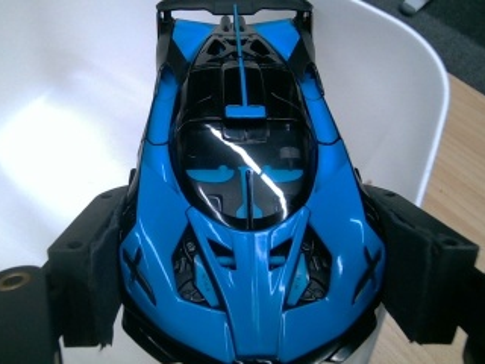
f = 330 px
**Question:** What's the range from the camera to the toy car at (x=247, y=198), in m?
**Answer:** Depth: 0.074 metres.

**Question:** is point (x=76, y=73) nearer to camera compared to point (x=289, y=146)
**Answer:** No.

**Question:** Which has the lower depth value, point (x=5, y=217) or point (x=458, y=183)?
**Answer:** Point (x=5, y=217) sits closer.

